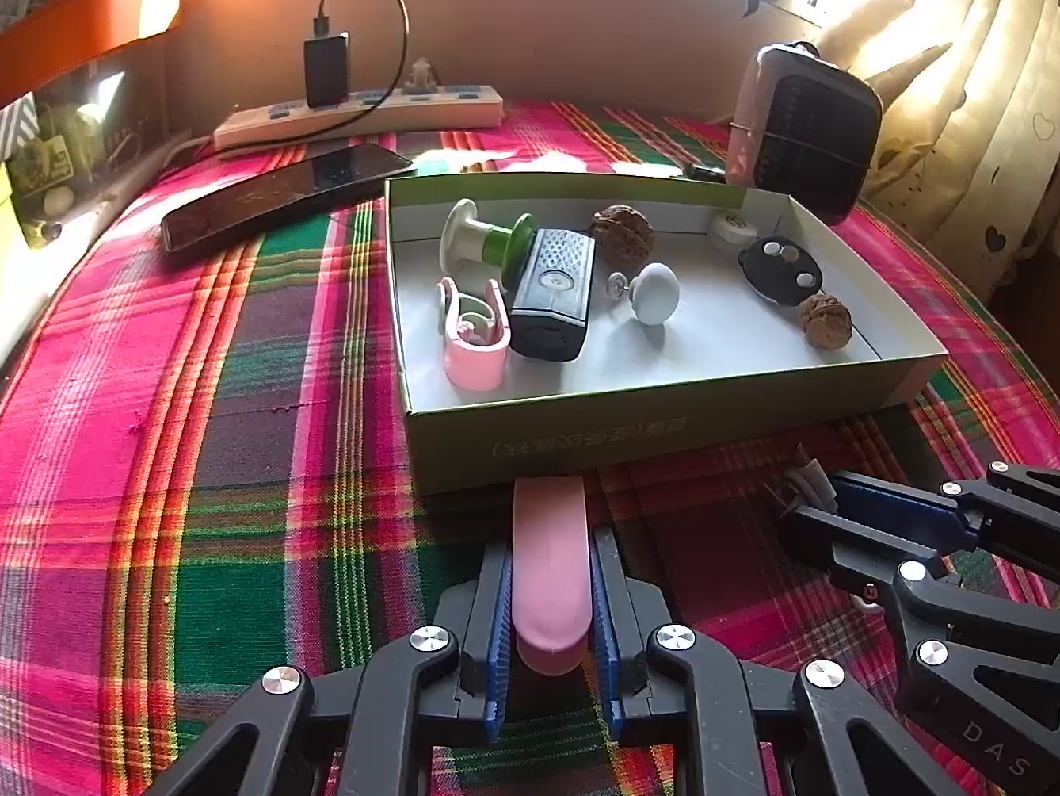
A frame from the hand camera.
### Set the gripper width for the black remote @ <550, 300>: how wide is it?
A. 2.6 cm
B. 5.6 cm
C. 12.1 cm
A.

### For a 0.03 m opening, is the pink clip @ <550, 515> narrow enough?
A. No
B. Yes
B.

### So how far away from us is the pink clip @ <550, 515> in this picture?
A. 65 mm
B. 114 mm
B.

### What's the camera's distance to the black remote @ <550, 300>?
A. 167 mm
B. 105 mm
A.

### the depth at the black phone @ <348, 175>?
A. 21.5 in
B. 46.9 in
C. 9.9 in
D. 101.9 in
C.

